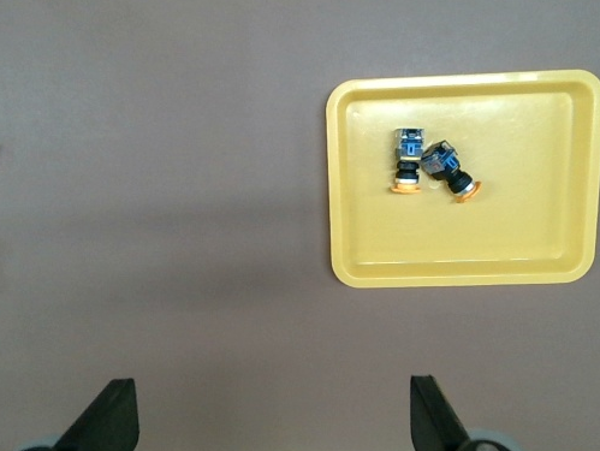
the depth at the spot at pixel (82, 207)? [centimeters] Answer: Approx. 64.4 cm
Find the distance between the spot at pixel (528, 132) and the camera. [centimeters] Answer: Approx. 58.1 cm
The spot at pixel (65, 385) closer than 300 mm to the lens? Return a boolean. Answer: False
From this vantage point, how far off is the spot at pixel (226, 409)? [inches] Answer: Approx. 27.2 in
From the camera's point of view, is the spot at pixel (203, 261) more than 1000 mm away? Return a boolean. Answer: False
